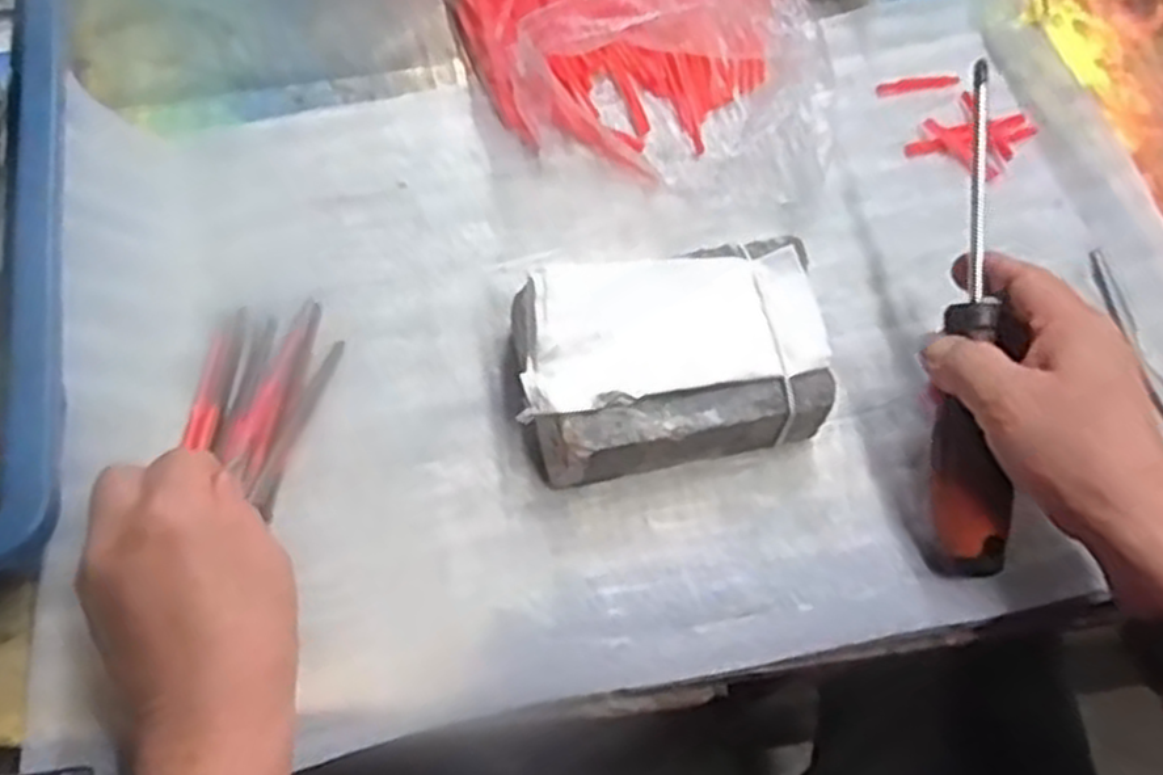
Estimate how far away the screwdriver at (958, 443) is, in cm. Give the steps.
Edges: (987, 60), (954, 574)
True size across the view ≈ 20.4 cm
Size in pixels = √((987 - 954)² + (574 - 60)²) = 515 px
Focal length ≈ 1050 px
Depth = focal length × true size / size in pixels = 1050 × 20.4 / 515 = 41.6 cm
